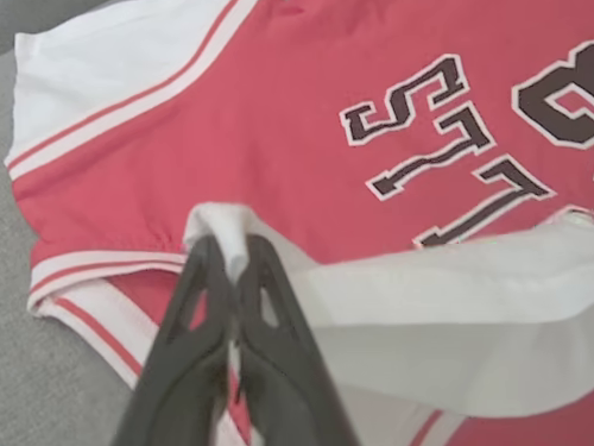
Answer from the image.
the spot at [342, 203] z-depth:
24 cm
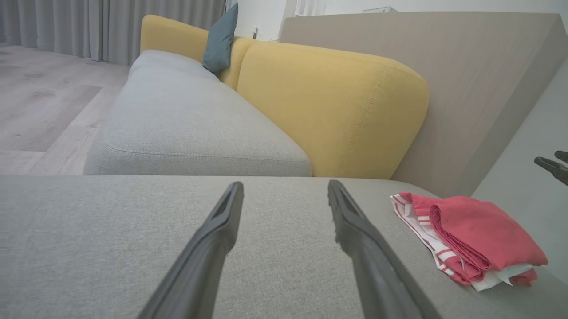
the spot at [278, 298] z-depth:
19 cm
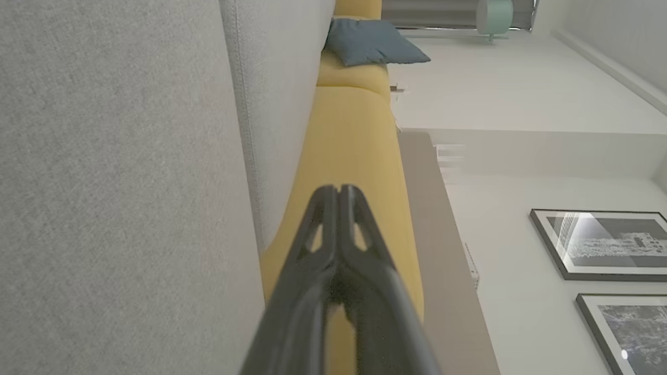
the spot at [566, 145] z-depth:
210 cm
